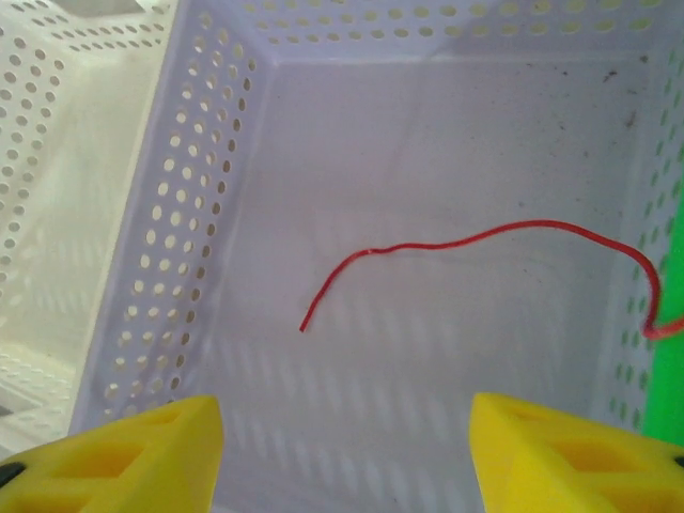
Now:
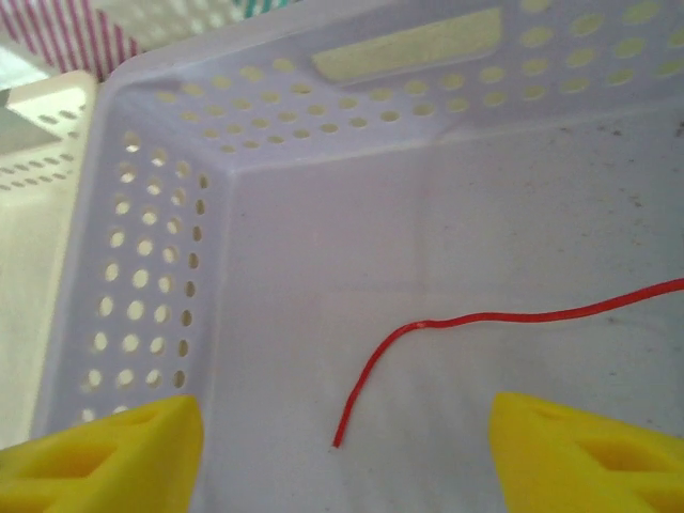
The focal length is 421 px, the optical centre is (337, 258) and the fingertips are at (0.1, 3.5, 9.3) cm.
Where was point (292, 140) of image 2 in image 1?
[325, 41]
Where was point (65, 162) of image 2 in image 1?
[142, 32]
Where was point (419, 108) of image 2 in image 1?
[423, 29]
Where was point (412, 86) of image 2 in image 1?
[419, 10]
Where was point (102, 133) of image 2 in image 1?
[185, 14]
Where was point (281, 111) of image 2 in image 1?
[320, 15]
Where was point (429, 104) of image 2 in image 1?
[431, 27]
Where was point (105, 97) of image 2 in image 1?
out of view
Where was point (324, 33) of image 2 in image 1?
out of view
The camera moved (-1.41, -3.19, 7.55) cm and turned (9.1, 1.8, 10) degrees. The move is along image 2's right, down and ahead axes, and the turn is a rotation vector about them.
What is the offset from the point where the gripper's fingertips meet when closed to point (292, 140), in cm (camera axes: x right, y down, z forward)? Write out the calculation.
Same point in image 1: (325, 41)
Lens distortion: small, but the point shifts too little to triangulate reliably
Estimated depth ≈ 21.0 cm
Right of the camera = (x - centre x) · depth / focal length = (292 - 337) · 21.0 / 421 = -2.2 cm
Down from the camera = (y - centre y) · depth / focal length = (140 - 258) · 21.0 / 421 = -5.9 cm
From the fingertips = (right, down, depth) - fingertips = (-2.2, -5.9, 21.0) - (0.1, 3.5, 9.3) = (-2.3, -9.4, 11.7) cm
Between the fingers? no
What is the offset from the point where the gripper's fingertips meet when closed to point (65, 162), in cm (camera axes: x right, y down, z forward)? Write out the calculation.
Same point in image 1: (142, 32)
Lens distortion: small
Without the rotation = (142, 32) rotated by (-9.1, -1.8, -10) degrees = (109, 144)
Shift in x = 109 - 65 = 44 px
Pixels from centre = 109 - 337 = -228 px
Depth = (focal length · move right - pixels from centre · move ahead) / shift = (421 · (-1.41) - (-228) · 7.55) / 44 = (-593.61 - (-1721.4)) / 44 = 1127.79 / 44 = 25.6 cm
Right of the camera ≈ -16.7 cm
Down from the camera ≈ -5.9 cm
From the fingertips = (right, down, depth) - fingertips = (-16.7, -5.9, 25.6) - (0.1, 3.5, 9.3) = (-16.8, -9.4, 16.3) cm
Between the fingers? no
